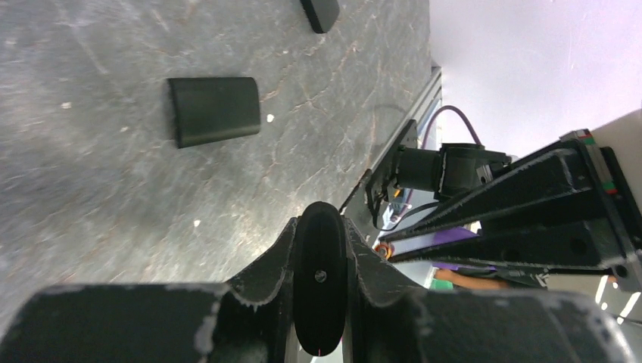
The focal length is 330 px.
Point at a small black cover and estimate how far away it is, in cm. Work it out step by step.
Position in the image: (217, 105)
Opposite edges: (212, 78), (220, 139)
Apparent size = √((220 − 212)² + (139 − 78)²) = 62 px
Real size ≈ 3.8 cm
Depth = focal length × real size ÷ apparent size = 330 × 3.8 ÷ 62 = 20.2 cm
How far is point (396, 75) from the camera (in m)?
0.478
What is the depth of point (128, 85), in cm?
16.3
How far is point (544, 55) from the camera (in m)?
0.589
